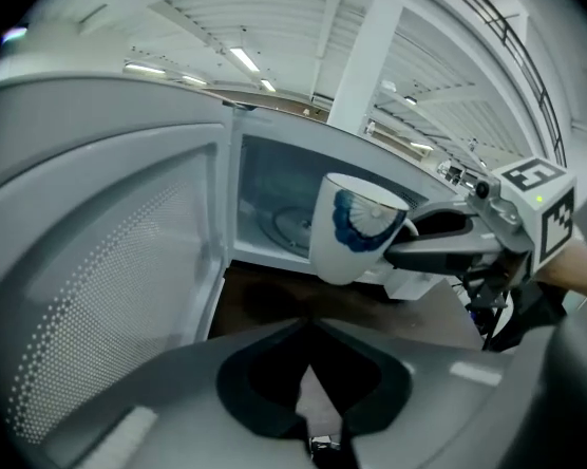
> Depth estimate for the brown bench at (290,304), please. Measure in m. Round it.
0.25 meters.
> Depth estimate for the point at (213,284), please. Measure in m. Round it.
0.19 meters.
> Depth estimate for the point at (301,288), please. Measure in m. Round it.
0.28 meters.
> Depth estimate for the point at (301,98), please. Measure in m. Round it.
4.39 meters.
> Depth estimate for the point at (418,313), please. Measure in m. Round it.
0.28 meters.
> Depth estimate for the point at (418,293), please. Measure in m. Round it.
0.27 meters.
